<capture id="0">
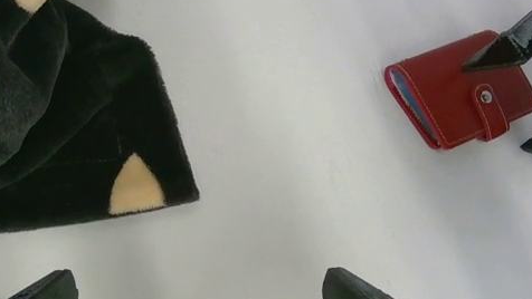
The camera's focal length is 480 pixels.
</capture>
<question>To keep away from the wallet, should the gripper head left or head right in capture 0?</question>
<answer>Left</answer>
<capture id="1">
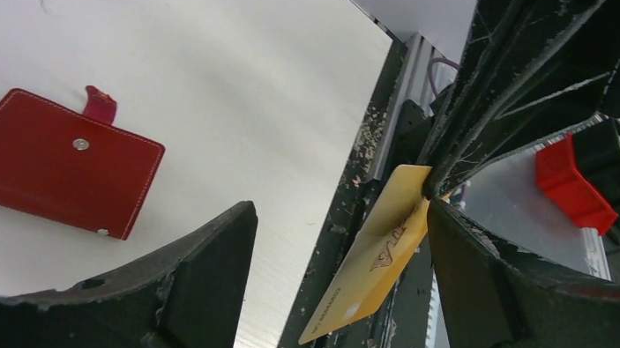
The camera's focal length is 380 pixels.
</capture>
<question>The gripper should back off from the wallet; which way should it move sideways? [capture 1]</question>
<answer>Right</answer>
